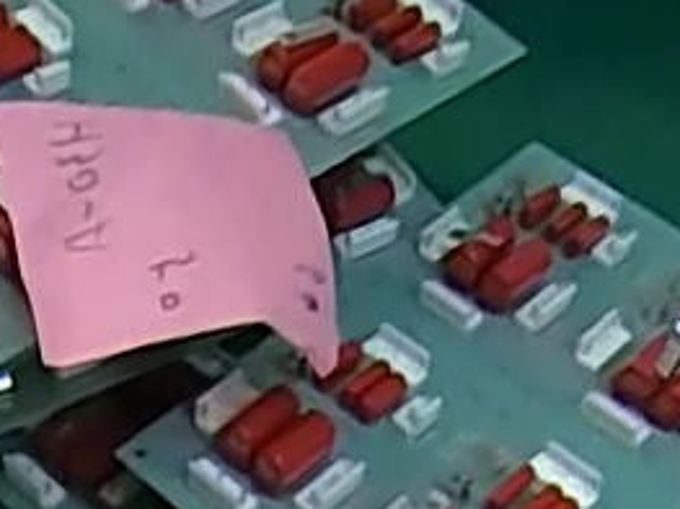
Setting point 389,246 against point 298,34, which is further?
point 389,246

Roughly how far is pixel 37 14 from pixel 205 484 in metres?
0.14

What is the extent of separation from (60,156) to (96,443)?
4.29 inches

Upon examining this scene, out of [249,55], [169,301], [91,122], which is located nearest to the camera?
[169,301]

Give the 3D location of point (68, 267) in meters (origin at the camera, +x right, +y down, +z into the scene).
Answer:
(-0.064, 0.003, 0.359)

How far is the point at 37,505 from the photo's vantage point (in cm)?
44.0

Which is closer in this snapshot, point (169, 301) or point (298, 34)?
point (169, 301)

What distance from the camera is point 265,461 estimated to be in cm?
39.3

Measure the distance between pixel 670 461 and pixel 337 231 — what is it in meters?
0.12

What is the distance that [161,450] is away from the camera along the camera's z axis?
0.41m

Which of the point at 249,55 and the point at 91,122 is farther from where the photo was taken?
the point at 249,55

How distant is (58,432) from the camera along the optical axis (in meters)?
0.45

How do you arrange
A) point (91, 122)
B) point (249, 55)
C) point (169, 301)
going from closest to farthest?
point (169, 301) → point (91, 122) → point (249, 55)

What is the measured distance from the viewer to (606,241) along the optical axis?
0.48m

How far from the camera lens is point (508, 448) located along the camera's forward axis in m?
0.42

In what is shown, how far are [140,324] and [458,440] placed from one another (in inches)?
4.54

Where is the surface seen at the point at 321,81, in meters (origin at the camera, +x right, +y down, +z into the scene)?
(-0.005, -0.048, 0.426)

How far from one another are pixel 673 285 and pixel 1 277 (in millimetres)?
213

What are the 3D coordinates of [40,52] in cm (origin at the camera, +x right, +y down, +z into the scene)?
(-8.6, -5.8, 43.6)

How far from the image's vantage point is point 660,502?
0.42 metres

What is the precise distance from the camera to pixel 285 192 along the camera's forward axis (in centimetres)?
38.7

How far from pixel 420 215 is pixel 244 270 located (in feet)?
0.43

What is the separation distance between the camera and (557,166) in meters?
0.51
